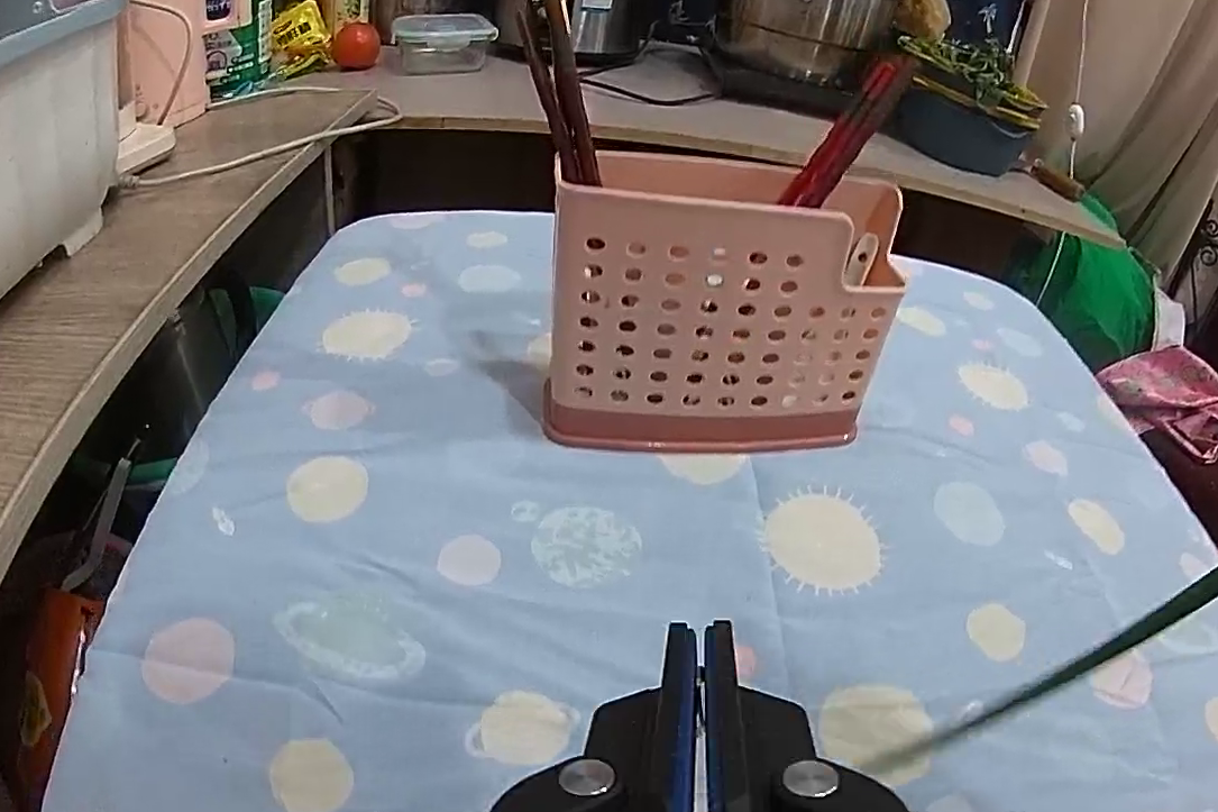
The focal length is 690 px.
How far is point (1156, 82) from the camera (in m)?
1.063
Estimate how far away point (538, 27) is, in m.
0.274
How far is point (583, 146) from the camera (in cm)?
30.6
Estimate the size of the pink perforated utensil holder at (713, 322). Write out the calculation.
Physical size ~ 16.0 cm
Edges: (718, 451), (734, 162)
Apparent size = sqrt((734 - 718)**2 + (451 - 162)**2) = 289 px
